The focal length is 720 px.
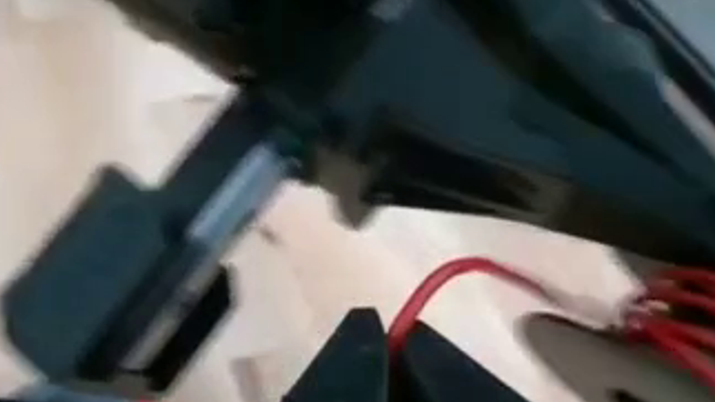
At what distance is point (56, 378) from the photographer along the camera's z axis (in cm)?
10.4

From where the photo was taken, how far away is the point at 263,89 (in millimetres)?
128

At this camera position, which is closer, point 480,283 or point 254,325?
point 254,325

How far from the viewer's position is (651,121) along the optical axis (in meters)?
0.130

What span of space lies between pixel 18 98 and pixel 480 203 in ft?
0.954

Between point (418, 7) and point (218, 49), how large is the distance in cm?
4.0

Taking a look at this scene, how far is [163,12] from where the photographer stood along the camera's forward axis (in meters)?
0.141

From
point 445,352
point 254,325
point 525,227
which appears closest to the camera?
point 445,352

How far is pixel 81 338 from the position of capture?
0.105 m

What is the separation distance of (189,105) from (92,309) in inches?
11.35

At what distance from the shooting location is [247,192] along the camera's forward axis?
0.444ft

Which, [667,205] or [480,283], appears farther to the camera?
[480,283]

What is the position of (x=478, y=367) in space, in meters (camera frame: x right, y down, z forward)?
(0.014, 0.020, 0.086)

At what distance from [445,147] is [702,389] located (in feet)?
0.201

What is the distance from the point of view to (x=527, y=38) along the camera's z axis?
13.1 cm

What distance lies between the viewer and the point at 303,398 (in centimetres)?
7.5

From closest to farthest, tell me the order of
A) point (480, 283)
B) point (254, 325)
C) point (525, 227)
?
point (254, 325) → point (480, 283) → point (525, 227)

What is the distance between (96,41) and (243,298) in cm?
18.2

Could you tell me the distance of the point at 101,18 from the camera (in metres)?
0.408

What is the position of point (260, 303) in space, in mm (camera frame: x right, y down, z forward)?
(-43, 45, 315)

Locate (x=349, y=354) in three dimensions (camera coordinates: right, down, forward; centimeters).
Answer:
(-0.1, 1.9, 8.8)

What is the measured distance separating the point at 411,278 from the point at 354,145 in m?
0.229
